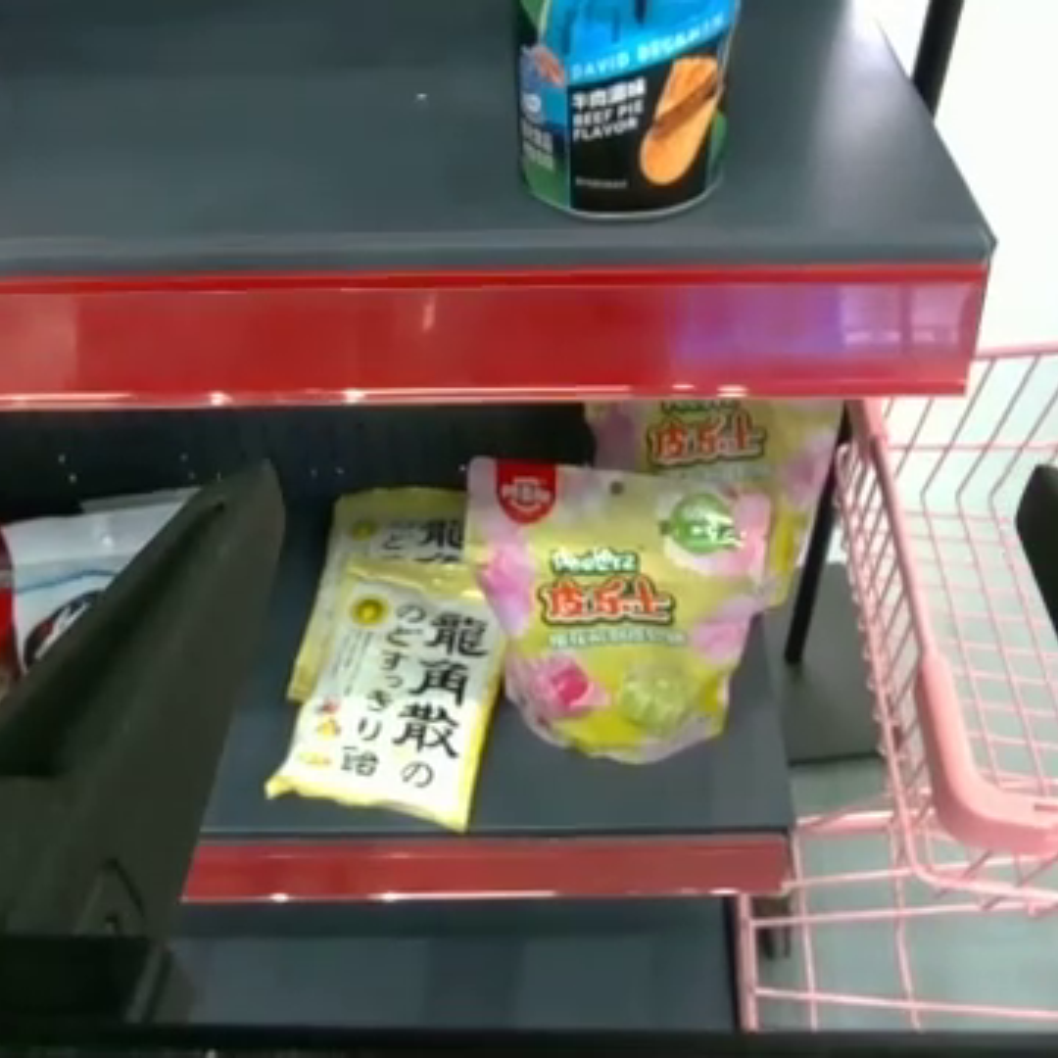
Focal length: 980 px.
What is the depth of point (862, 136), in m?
0.338
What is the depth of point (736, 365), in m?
0.303
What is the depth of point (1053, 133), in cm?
224.9
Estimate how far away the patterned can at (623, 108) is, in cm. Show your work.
Real size ≈ 6.0 cm
Endpoints: (518, 108), (721, 108)
Size in the image = 721 − 518 = 203 px
Distance = focal length × real size / size in the image = 980 × 6.0 / 203 = 29.0 cm
